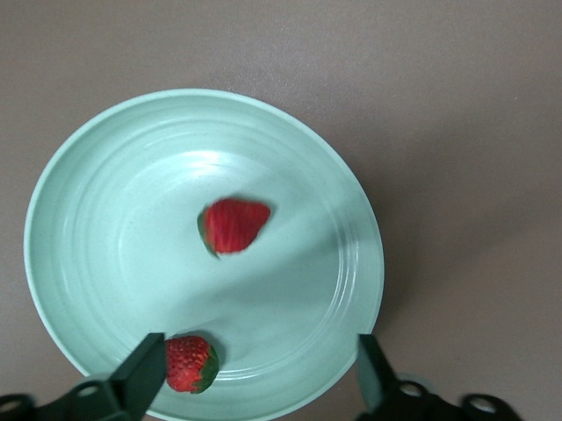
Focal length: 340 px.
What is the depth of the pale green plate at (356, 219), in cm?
18.4
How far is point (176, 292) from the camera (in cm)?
21.2
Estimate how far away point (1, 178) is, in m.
0.205
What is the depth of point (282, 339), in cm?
21.5
